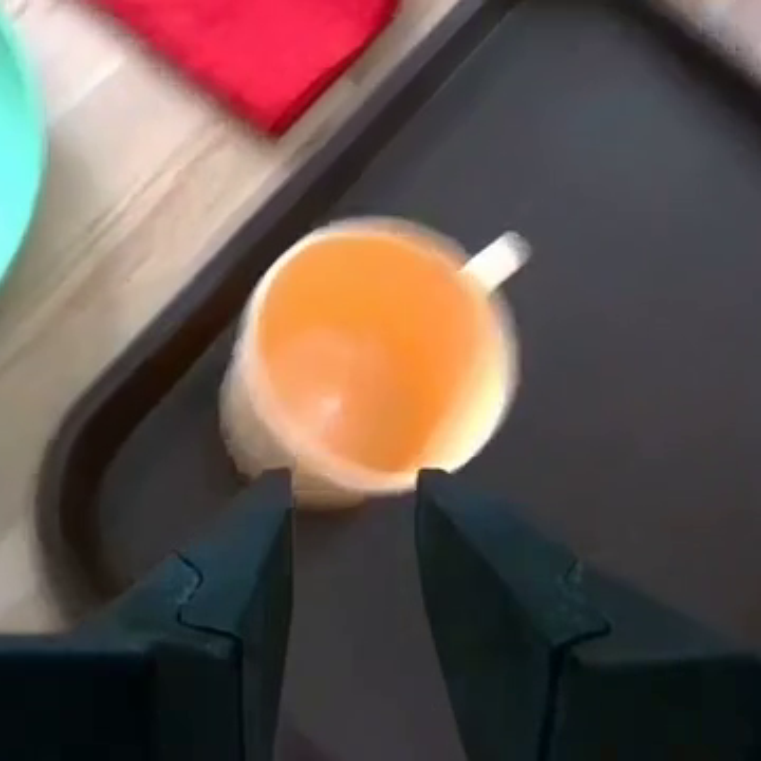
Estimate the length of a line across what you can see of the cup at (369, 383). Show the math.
Physical span: about 9.0 cm
Opposite edges: (362, 499), (381, 219)
Span in the image = sqrt((381 - 362)^2 + (499 - 219)^2) = 281 px
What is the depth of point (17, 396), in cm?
27.7
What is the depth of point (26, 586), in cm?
25.8
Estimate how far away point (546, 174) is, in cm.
35.9
